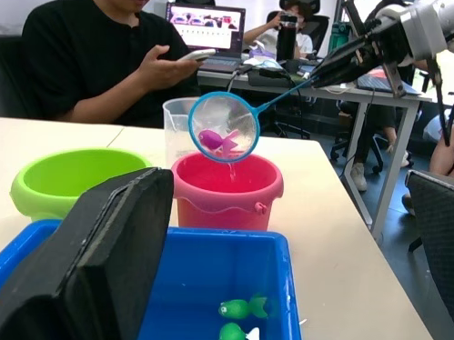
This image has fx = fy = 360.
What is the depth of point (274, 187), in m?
0.332
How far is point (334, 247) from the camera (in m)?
0.423
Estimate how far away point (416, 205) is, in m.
0.099
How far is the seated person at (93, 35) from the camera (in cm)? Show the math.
Physical span ≈ 41.0 cm
Opposite edges: (22, 35), (180, 35)
Span in the image = 180 - 22 = 158 px
Distance = focal length · physical span / span in the image = 360 · 41.0 / 158 = 93.4 cm
